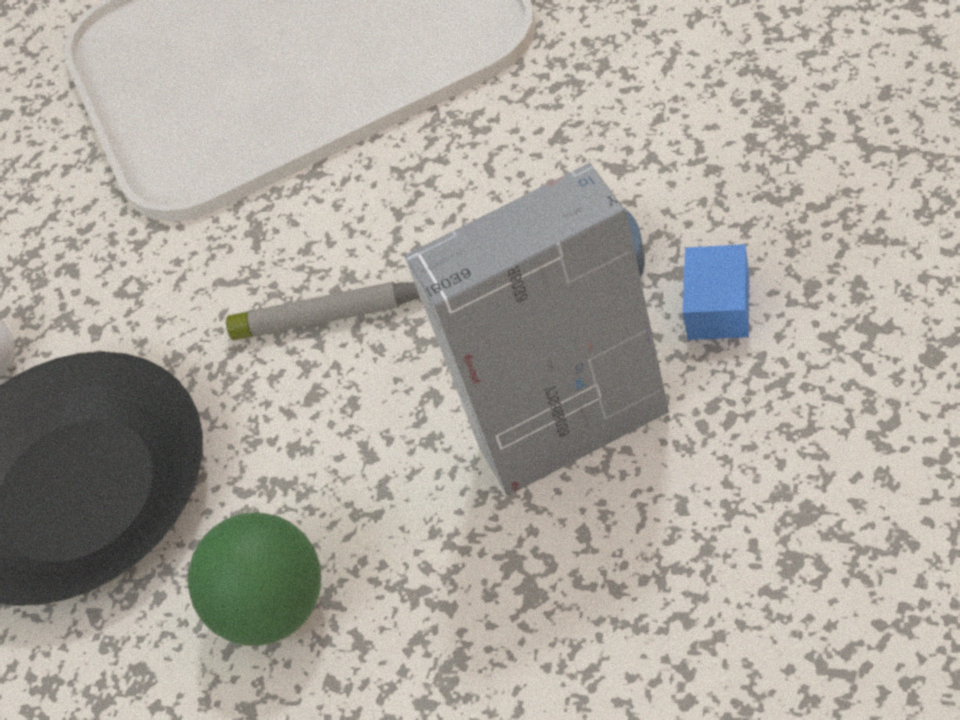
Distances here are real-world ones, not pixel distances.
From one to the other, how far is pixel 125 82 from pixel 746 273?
0.46 m

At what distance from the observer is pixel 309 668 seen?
33.17 inches

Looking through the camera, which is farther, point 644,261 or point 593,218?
point 644,261

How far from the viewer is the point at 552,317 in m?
0.79

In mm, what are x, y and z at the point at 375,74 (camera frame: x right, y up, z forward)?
(-67, 184, 1081)

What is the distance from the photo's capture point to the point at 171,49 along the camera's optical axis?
3.731 feet

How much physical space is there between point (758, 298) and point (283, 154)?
1.062 ft

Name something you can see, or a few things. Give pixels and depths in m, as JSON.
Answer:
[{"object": "plate", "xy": [90, 471], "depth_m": 0.940}, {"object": "marker", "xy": [319, 309], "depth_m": 0.961}]

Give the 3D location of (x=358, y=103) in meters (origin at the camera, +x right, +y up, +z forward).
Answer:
(-0.078, 0.164, 1.068)

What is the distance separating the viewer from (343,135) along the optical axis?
1.04 meters

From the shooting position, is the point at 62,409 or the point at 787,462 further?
the point at 62,409

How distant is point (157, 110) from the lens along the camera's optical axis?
110.5 centimetres

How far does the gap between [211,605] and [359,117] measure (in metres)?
0.37

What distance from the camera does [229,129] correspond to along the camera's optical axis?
3.541 feet

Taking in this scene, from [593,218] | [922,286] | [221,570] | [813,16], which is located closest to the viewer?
[593,218]

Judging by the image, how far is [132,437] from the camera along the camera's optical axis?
947 mm

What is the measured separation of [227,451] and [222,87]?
11.37 inches

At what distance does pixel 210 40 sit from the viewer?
113.4 centimetres
